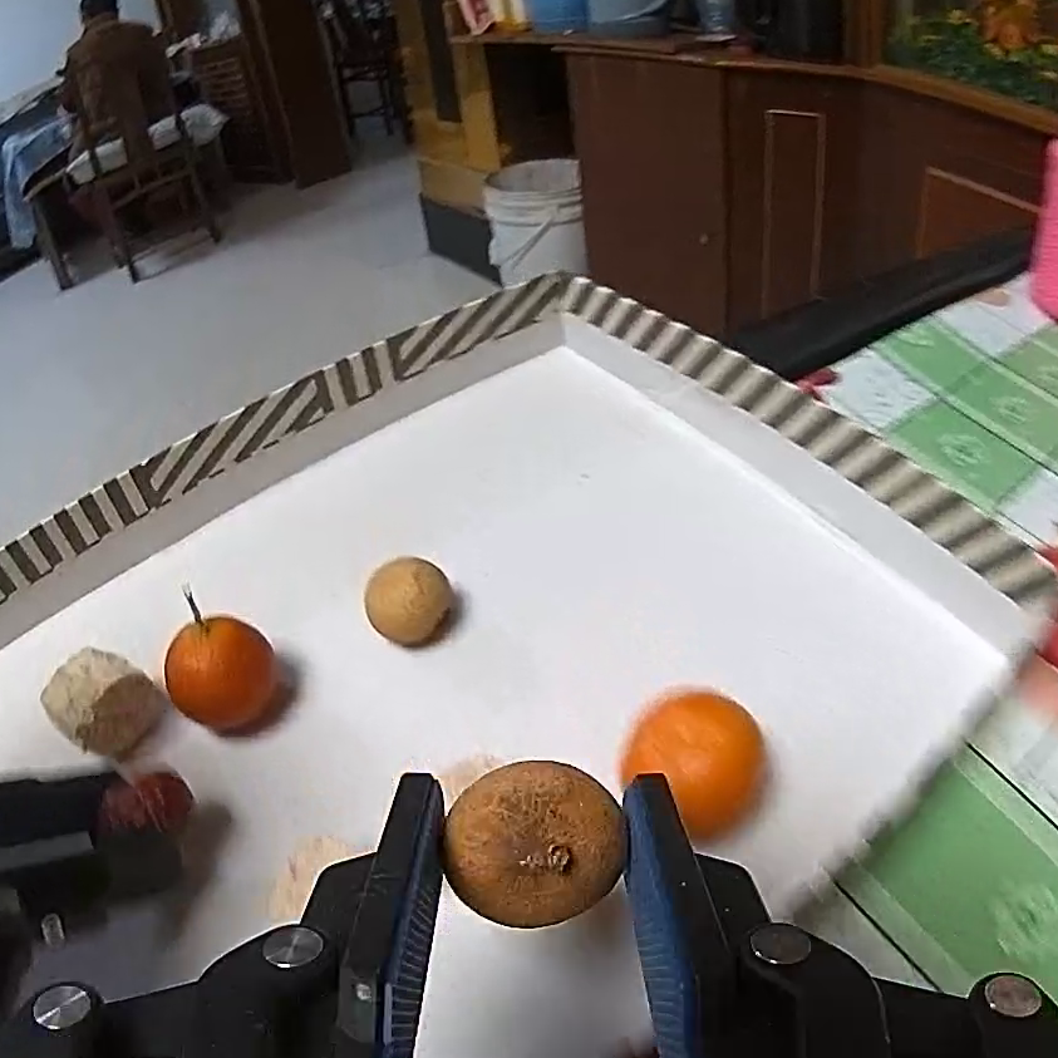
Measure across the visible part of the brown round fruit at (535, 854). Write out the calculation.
Actual size ~ 2.5 cm
Endpoints: (535, 761), (535, 928)
Size in pixels = 928 - 761 = 167 px
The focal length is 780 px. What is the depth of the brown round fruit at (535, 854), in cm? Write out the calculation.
Depth = focal length * actual size / size in pixels = 780 * 2.5 / 167 = 11.7 cm
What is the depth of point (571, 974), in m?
0.16
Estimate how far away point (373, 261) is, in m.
2.33
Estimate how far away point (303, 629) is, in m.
0.23
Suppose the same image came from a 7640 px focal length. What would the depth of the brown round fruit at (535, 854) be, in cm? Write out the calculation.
Depth = focal length * actual size / size in pixels = 7640 * 2.5 / 167 = 114.4 cm
